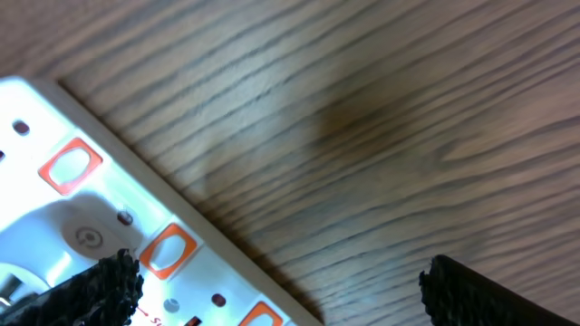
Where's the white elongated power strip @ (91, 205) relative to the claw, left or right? Left.
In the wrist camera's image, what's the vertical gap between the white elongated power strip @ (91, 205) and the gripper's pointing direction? Up: 0.2 inches.
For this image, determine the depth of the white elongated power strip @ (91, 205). About 4.7 inches.
